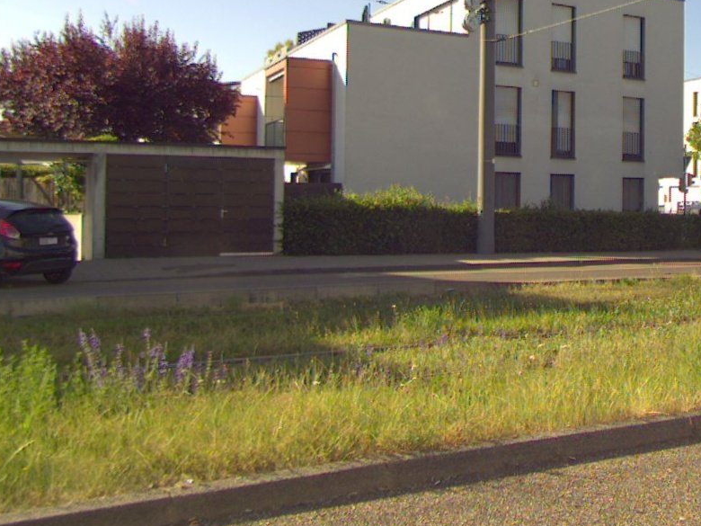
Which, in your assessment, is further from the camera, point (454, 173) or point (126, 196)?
point (454, 173)

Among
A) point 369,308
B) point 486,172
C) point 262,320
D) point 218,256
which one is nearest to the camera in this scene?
point 262,320

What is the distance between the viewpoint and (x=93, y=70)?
2836 centimetres

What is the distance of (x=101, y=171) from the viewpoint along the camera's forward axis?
2128 cm

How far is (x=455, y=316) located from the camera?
33.2 ft

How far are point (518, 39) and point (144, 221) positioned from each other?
46.5 feet

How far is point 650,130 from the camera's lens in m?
31.5

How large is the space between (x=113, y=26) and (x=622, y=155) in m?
17.7

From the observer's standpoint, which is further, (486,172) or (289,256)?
(486,172)

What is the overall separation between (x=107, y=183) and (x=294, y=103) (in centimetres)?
792

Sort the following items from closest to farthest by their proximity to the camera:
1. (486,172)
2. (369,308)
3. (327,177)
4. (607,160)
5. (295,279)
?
1. (369,308)
2. (295,279)
3. (327,177)
4. (486,172)
5. (607,160)

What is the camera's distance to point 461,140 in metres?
28.5

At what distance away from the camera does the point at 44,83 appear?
94.9 feet

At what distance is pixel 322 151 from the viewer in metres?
28.1

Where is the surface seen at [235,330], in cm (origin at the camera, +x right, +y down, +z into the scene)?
(-120, 68, 1003)

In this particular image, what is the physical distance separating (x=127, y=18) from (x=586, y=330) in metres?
23.3

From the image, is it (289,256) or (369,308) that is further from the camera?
(289,256)

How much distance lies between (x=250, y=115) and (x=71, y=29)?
821 centimetres

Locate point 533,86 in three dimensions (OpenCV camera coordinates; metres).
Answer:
(6.20, -5.75, 29.38)

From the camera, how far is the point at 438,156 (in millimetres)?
28262

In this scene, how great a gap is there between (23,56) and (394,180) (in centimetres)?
1237

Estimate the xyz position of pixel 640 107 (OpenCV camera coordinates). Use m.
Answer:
(10.69, -5.48, 31.34)

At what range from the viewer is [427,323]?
10.0 metres
